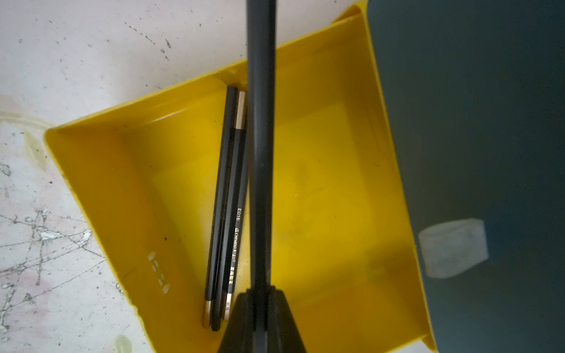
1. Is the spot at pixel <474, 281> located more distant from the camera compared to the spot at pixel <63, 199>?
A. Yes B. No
B
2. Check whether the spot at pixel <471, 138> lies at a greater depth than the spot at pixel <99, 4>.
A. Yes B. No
B
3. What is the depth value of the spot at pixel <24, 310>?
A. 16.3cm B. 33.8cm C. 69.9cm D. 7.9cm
A
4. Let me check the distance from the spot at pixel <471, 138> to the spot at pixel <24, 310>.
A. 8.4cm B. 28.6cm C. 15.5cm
B
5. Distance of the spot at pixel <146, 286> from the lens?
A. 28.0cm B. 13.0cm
B
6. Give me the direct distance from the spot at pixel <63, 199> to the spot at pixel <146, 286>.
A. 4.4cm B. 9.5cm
B
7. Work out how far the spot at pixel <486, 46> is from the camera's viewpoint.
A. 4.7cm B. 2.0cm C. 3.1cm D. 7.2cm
D
